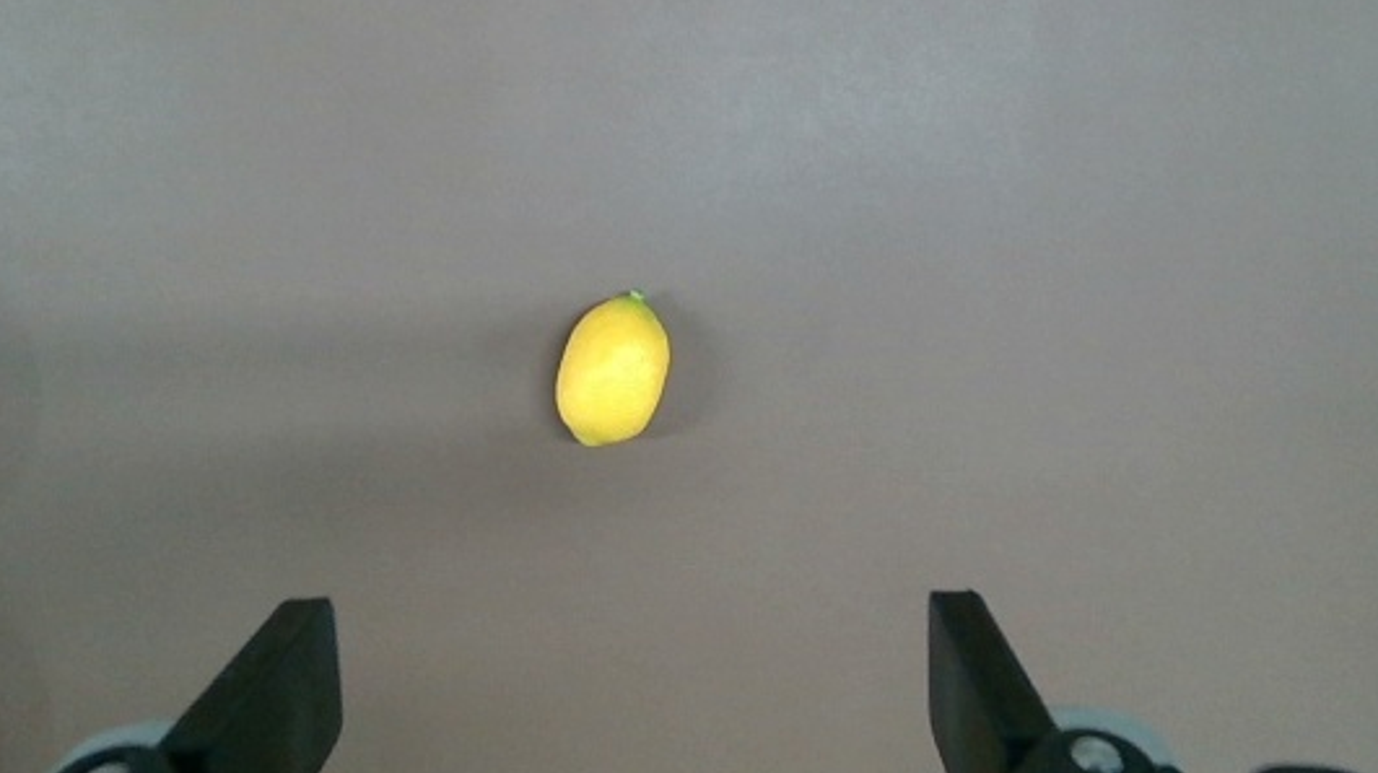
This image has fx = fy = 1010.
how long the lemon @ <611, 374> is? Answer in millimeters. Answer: 90 millimeters
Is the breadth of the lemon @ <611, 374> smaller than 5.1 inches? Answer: yep
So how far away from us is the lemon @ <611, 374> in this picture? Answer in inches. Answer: 22.0 inches
